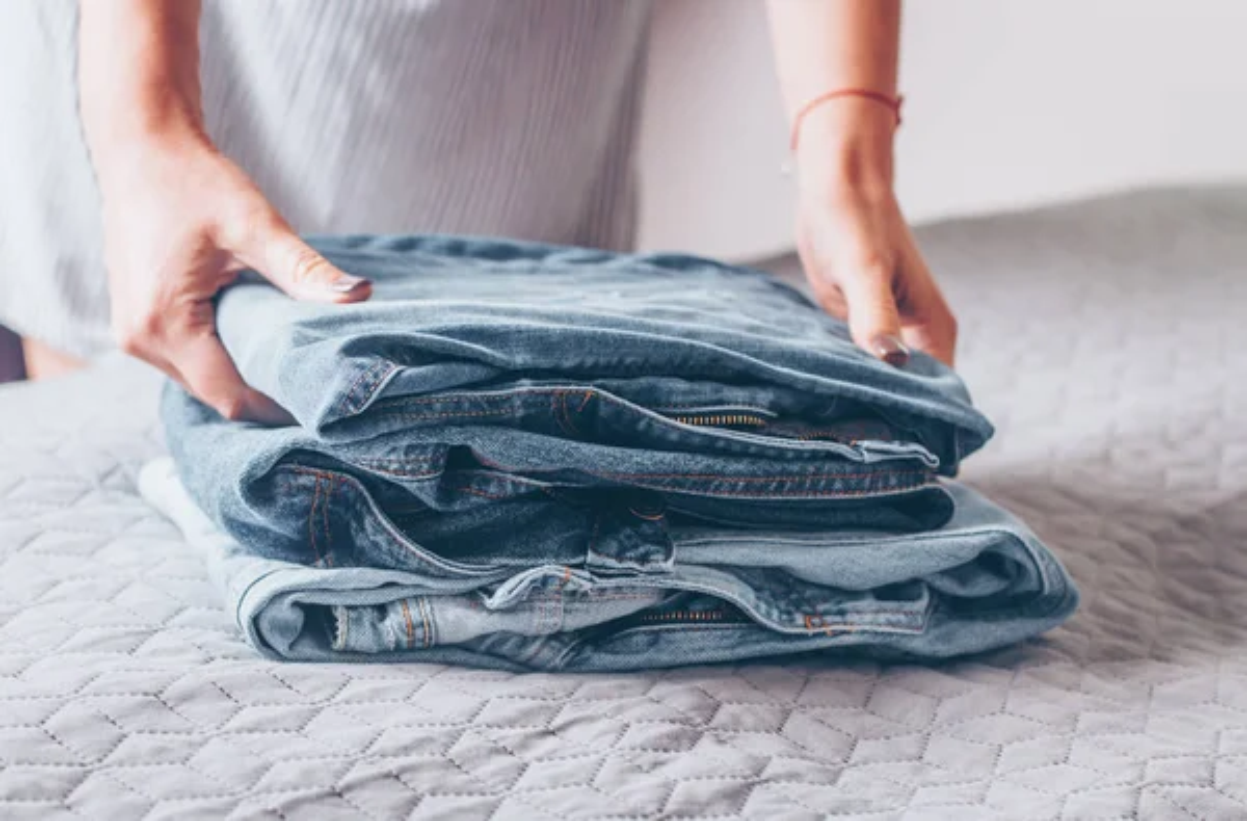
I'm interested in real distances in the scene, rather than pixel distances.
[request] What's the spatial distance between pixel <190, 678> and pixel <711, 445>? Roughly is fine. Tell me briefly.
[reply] Roughly 24cm in a straight line.
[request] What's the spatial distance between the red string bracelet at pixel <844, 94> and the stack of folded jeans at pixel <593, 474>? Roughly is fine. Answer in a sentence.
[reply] I'd say 40cm.
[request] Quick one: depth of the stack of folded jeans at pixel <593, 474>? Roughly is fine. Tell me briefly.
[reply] Depth: 90cm.
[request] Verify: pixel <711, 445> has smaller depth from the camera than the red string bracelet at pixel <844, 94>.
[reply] yes
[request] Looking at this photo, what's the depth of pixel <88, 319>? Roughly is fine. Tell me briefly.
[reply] Somewhere near 136cm.
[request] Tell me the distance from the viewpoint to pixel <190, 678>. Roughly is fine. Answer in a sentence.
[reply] That's 86cm.
